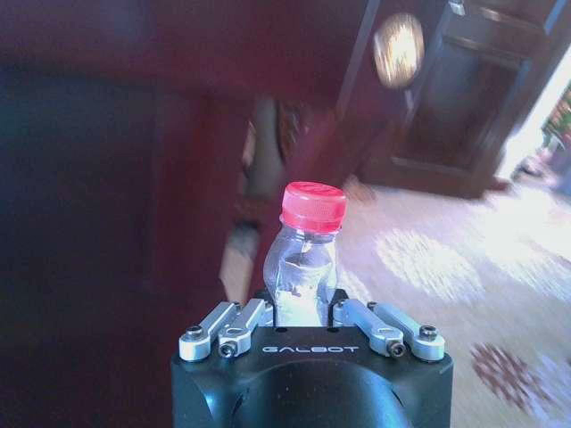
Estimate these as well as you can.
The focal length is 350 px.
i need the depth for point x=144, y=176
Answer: It's 28in away.
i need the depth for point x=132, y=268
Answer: It's 32in away.
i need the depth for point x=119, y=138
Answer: It's 25in away.
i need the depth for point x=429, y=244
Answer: It's 59in away.
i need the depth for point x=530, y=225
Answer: It's 79in away.
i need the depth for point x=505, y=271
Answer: It's 58in away.
